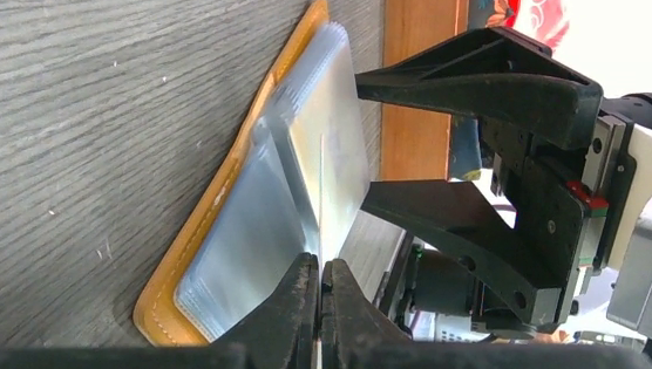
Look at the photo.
> Tell me if pixel (19, 91) is beyond 0.038 meters from the camera.
yep
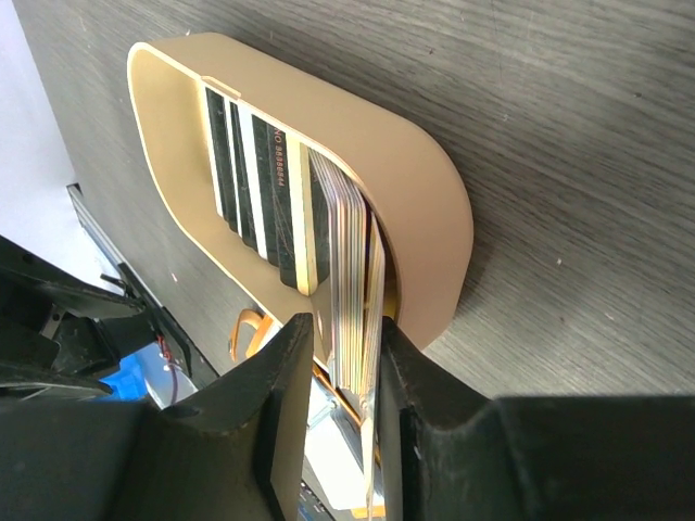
> Tell me if pixel (7, 218) is beyond 2 meters from the camera.
nope
